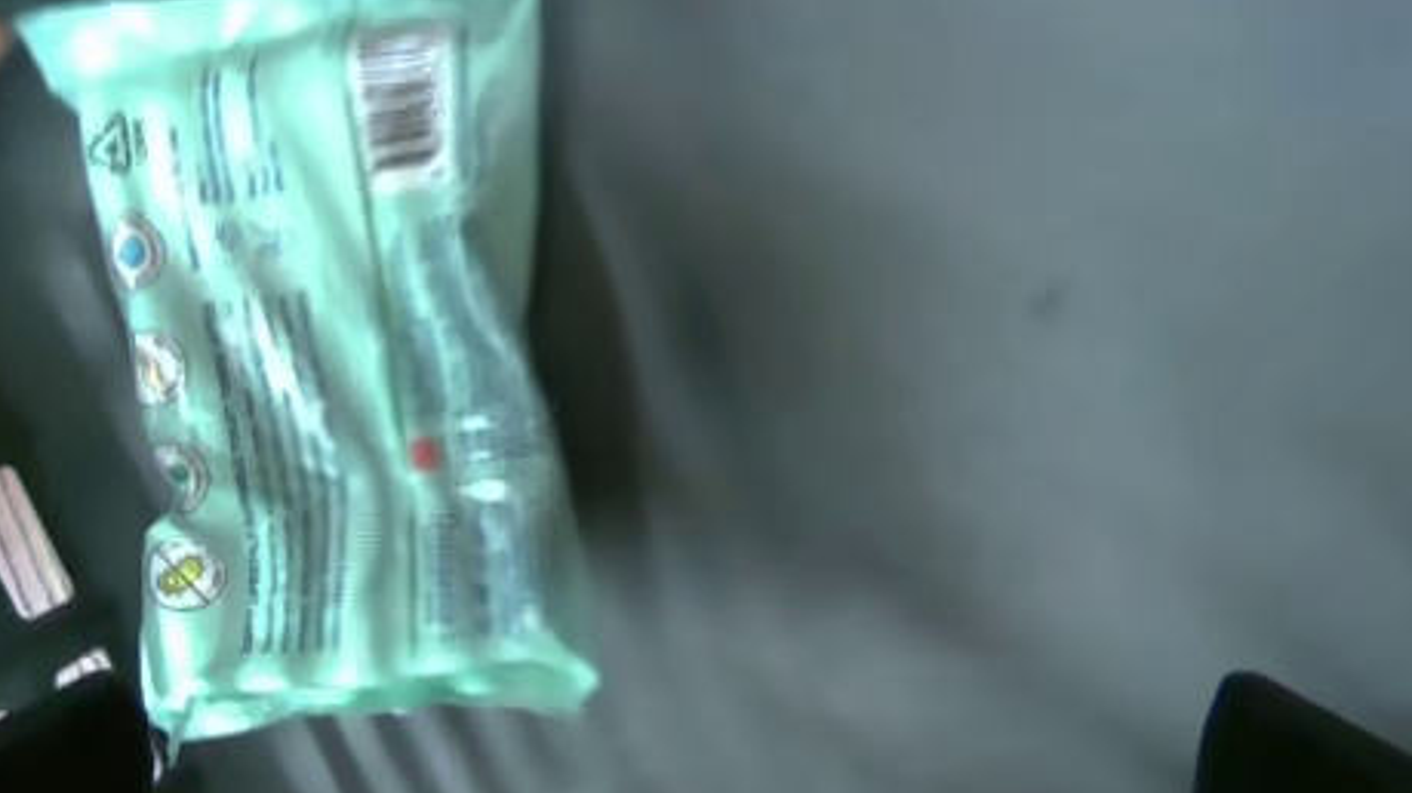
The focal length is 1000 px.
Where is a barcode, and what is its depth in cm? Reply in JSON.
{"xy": [401, 53], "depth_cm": 16.8}
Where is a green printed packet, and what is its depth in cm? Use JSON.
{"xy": [306, 109], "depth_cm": 16.5}
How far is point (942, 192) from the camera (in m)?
0.185
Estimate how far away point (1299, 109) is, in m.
0.181
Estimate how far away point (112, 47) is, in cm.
16.5
